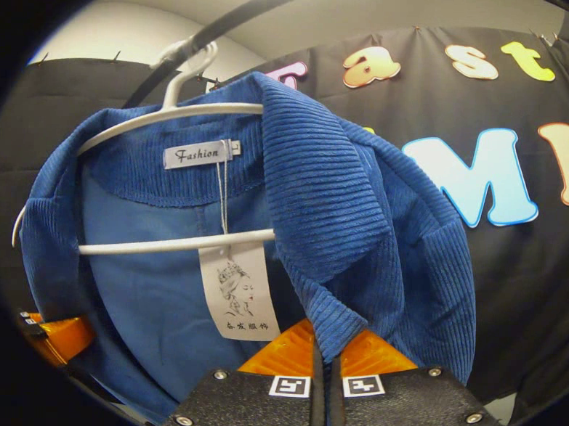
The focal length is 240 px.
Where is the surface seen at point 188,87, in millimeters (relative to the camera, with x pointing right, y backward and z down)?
(-574, -1042, -773)

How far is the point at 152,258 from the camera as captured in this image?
0.15 meters

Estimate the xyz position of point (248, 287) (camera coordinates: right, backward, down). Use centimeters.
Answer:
(-2.4, -14.1, 5.3)

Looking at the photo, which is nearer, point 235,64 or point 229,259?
point 229,259

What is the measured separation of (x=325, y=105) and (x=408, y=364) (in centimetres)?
87.5

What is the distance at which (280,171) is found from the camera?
10.4cm

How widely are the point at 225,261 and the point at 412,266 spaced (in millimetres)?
122

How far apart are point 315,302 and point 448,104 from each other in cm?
73.5

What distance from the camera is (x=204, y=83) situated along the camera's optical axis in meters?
1.12

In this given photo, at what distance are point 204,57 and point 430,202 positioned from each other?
0.668 feet

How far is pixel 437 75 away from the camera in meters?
0.51

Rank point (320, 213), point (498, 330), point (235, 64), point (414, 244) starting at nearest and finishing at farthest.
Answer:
1. point (320, 213)
2. point (414, 244)
3. point (498, 330)
4. point (235, 64)

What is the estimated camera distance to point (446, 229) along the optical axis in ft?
0.39

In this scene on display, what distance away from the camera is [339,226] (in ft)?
0.33

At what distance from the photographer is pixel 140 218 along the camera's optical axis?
0.14 meters

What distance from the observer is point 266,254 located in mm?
142

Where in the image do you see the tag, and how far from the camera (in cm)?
(237, 289), 14.2 cm

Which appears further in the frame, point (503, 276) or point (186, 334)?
point (503, 276)
